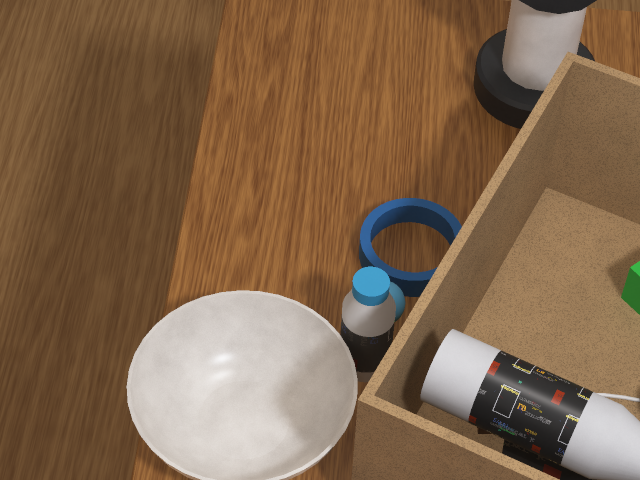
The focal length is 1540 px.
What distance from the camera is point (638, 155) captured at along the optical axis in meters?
1.359

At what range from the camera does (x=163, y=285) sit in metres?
2.249

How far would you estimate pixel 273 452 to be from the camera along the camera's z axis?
1262 mm

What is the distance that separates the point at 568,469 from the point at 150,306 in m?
1.146

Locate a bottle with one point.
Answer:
[368, 320]

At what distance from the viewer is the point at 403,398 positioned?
1210 mm

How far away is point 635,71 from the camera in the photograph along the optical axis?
5.080 ft

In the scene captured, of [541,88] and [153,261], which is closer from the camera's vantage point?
[541,88]

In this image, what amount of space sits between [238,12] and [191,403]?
0.477 m

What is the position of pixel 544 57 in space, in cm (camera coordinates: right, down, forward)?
(21.1, -17.1, 144.6)

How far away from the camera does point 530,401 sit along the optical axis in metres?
1.127

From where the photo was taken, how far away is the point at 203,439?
49.96 inches

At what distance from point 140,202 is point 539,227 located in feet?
3.423

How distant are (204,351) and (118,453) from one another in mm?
813

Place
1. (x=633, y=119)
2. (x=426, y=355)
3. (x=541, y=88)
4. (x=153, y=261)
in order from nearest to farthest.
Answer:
(x=426, y=355) → (x=633, y=119) → (x=541, y=88) → (x=153, y=261)

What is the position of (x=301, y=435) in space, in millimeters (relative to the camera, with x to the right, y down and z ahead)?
(-15, 161, 1271)

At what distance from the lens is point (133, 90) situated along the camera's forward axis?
97.98 inches

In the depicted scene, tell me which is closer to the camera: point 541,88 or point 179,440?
point 179,440
